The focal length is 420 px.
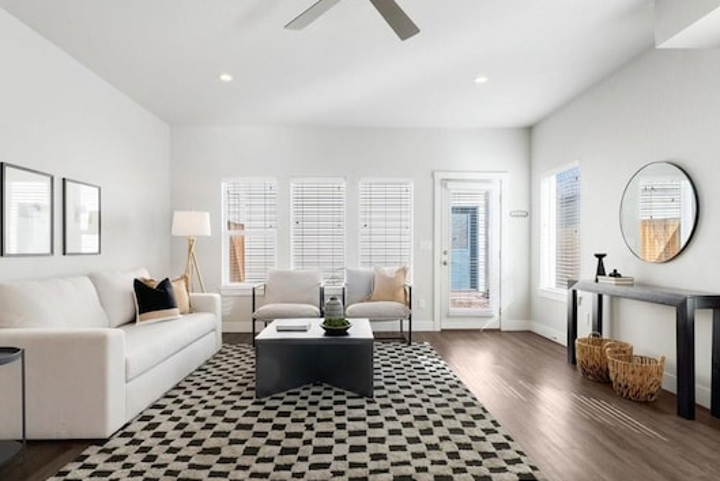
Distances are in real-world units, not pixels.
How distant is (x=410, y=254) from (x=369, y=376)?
2680 mm

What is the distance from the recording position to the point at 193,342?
3632 mm

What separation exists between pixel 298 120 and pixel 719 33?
3.91 metres

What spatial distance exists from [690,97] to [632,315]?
5.76ft

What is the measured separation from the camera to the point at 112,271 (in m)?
3.81

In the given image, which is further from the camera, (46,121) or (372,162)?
(372,162)

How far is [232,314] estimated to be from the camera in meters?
5.36

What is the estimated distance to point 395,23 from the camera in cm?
244

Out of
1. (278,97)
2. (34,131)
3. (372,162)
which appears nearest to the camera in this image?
(34,131)

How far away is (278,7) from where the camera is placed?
2.79 m

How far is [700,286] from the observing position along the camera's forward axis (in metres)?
2.98

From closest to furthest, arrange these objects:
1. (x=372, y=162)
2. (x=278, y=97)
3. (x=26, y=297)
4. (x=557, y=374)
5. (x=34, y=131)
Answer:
1. (x=26, y=297)
2. (x=34, y=131)
3. (x=557, y=374)
4. (x=278, y=97)
5. (x=372, y=162)

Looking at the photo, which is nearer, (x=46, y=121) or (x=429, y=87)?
(x=46, y=121)

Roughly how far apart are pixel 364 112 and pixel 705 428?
13.4ft

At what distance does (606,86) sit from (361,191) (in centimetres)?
284

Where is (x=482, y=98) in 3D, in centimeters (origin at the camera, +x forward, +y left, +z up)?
(450, -129, 149)

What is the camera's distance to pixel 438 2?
8.94 feet

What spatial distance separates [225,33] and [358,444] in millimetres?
2933

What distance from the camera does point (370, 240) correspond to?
5515 mm

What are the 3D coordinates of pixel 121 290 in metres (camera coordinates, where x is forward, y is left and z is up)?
(3.54, 2.05, -0.44)

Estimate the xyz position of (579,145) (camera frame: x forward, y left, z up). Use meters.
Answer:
(4.49, -2.30, 0.99)

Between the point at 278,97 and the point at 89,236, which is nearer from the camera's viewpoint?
the point at 89,236

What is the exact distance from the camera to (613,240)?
154 inches
